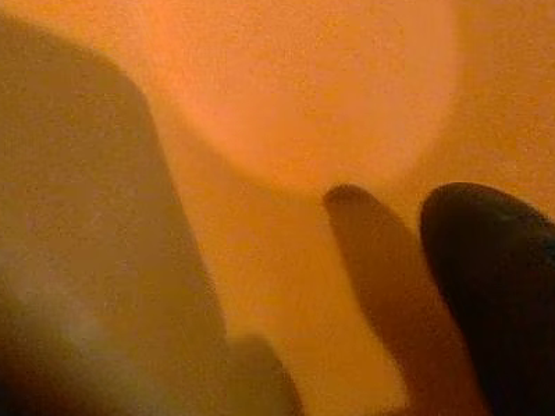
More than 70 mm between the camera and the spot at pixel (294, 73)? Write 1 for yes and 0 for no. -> 1
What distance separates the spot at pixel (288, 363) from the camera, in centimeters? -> It's 8.7 cm away.
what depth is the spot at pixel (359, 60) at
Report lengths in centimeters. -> That's 12.4 cm.
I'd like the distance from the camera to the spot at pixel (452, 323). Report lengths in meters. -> That's 0.094 m.
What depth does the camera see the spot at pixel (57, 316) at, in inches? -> 3.2 in from the camera.
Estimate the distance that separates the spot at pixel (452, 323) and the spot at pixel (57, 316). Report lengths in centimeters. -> That's roughly 6.1 cm.
